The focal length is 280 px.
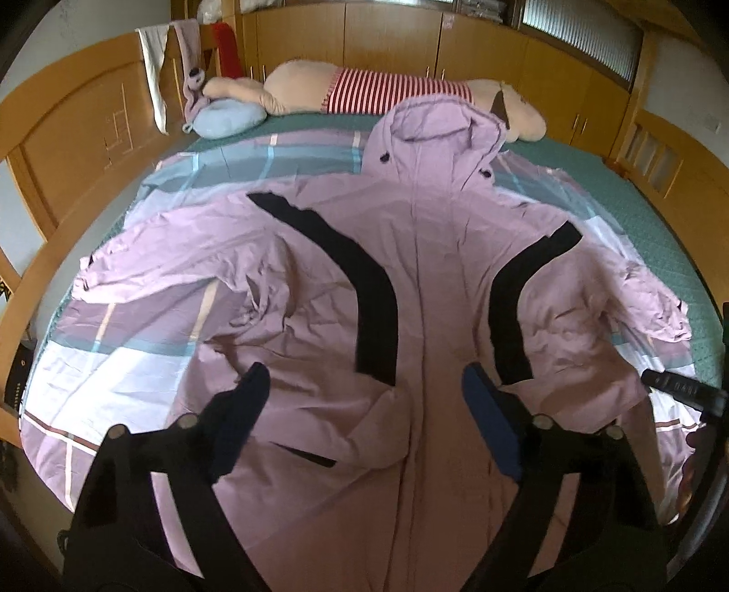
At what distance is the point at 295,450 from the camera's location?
18.8 centimetres

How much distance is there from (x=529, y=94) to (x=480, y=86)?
1.140 ft

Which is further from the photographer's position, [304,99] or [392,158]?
[304,99]

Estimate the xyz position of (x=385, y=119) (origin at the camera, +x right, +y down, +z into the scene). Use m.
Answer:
(0.041, -0.317, 0.450)

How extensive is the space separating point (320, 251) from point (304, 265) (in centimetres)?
3.1

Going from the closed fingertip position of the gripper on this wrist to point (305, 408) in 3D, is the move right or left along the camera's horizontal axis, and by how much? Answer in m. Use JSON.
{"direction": "left", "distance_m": 0.046}

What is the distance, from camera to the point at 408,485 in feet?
0.601

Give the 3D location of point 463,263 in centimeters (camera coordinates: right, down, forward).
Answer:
(13.6, -3.6, 36.5)

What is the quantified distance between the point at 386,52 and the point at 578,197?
0.865 meters

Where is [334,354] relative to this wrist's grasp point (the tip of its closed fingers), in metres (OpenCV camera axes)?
(-0.027, 0.027, 0.133)

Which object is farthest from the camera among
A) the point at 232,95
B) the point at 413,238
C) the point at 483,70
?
the point at 483,70

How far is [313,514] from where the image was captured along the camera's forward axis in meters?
0.158

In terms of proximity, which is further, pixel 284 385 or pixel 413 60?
pixel 413 60

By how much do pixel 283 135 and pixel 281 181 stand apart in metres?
0.203

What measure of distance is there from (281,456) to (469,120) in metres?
0.711

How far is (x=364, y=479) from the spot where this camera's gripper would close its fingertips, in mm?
122

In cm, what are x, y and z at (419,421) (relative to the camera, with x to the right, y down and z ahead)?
(4.9, 11.4, 22.2)

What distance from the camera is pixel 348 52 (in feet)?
2.622

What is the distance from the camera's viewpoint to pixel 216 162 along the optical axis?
54.6 cm

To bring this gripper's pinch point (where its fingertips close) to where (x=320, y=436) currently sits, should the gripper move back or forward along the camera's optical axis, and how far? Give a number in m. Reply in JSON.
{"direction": "forward", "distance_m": 0.064}

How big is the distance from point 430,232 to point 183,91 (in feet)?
2.778

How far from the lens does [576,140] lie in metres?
0.939

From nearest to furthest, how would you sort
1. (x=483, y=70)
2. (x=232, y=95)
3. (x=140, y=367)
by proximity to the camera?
(x=140, y=367) < (x=232, y=95) < (x=483, y=70)

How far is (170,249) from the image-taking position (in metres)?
0.354

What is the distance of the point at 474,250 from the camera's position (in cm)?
38.2

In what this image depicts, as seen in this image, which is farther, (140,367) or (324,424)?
(140,367)

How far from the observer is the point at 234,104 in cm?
65.0
